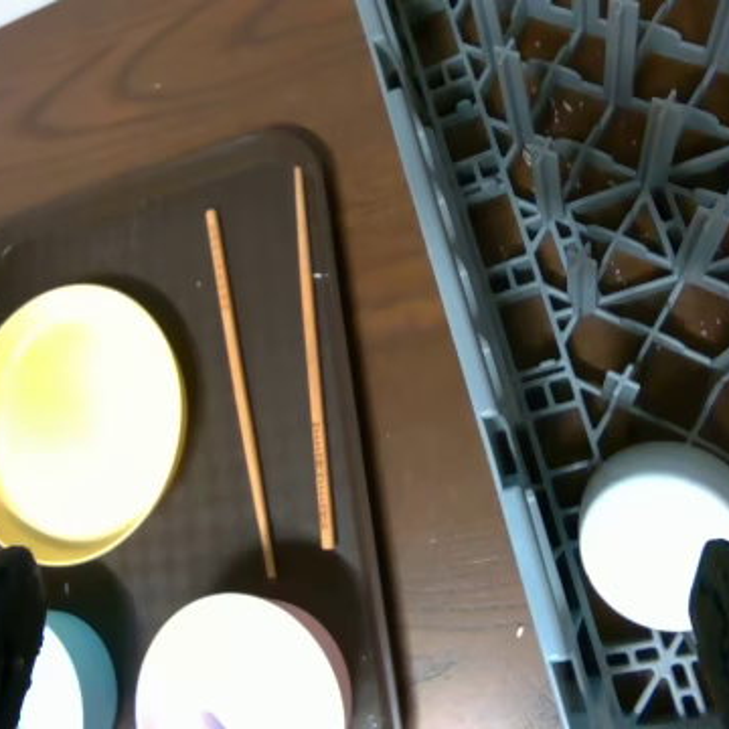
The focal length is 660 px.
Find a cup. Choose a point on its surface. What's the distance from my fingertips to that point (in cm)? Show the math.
Where the fingertips would meet: at (352, 603), depth ≈ 9.5 cm
Cup: at (665, 537), depth ≈ 23.4 cm
Forward = object depth − fingertip depth = 23.4 − 9.5 = 13.9 cm
Right of the fingertips ≈ 11.1 cm
Down from the fingertips ≈ 2.8 cm
Distance = √(forward² + right² + down²) = √(13.9² + 11.1² + 2.8²) = 18.0 cm
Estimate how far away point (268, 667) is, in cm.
35.4
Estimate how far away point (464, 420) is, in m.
0.367
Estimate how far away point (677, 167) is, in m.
0.332
